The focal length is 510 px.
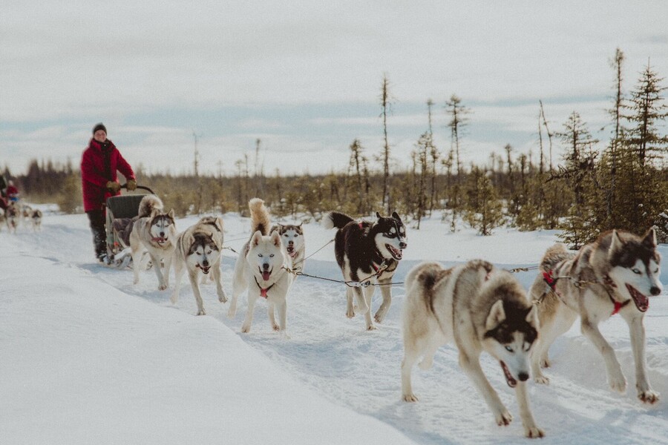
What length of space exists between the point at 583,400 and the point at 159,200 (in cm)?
597

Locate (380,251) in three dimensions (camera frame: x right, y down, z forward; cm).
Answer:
(50, 32, 544)

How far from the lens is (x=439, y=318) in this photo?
123 inches

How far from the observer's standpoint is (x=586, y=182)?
1080cm

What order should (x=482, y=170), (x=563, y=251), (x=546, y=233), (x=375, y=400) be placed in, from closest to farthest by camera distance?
(x=375, y=400)
(x=563, y=251)
(x=546, y=233)
(x=482, y=170)

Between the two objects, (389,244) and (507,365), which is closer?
(507,365)

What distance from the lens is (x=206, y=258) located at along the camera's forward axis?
5633mm

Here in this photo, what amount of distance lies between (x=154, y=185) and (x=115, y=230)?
36642 millimetres

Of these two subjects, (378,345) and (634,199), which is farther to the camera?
(634,199)

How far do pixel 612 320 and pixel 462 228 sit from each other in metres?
11.1

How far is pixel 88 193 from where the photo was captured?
8.41 metres

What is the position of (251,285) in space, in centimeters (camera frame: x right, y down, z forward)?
(-82, 62, 503)

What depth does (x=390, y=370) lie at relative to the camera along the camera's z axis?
397 cm

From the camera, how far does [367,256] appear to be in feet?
17.9

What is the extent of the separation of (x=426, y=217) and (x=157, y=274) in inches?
631

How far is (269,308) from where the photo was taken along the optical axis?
511 cm

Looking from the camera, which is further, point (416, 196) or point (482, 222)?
point (416, 196)

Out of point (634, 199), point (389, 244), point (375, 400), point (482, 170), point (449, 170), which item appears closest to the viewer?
point (375, 400)

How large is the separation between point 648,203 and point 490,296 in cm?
711

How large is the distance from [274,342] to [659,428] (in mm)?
2960

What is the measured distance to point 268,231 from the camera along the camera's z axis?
6.02 metres

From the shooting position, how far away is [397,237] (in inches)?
208

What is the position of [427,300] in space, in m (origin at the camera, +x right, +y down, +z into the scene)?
(0.60, 0.50, 3.23)
